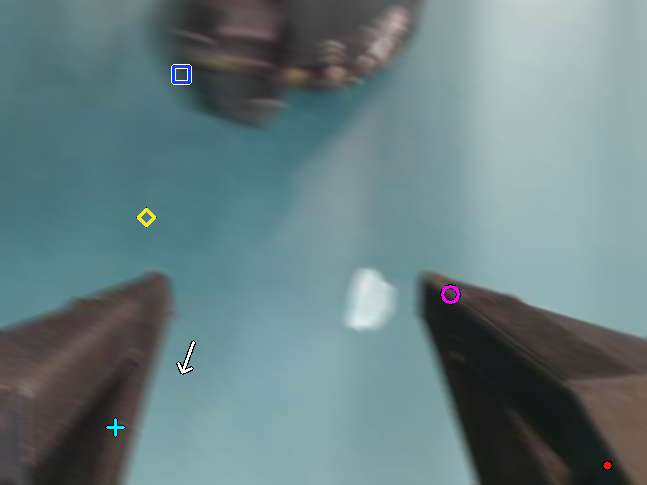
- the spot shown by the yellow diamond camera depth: 0.227 m
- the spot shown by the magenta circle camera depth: 0.147 m
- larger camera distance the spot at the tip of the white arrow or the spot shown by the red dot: The spot at the tip of the white arrow
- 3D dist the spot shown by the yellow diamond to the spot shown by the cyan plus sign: 0.104 m
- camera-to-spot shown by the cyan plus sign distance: 0.132 m
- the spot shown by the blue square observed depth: 0.237 m
